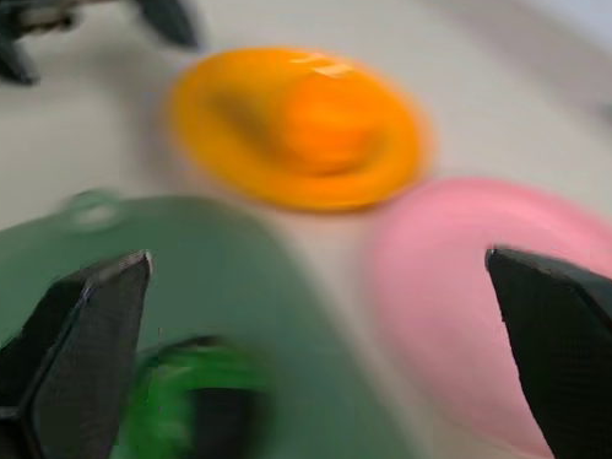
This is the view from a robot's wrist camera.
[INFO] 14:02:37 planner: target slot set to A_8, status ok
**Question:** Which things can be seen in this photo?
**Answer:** Green board, green and black object, orange dish, round orange object, pink dish, dark gripper fingers

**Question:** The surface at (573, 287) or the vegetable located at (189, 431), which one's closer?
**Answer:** surface at (573, 287)

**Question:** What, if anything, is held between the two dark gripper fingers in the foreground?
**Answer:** Nothing

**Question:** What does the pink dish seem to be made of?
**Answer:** It seems to be made of smooth plastic.

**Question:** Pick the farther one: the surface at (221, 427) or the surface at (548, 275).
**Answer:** surface at (221, 427)

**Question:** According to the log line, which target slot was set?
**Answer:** A_8

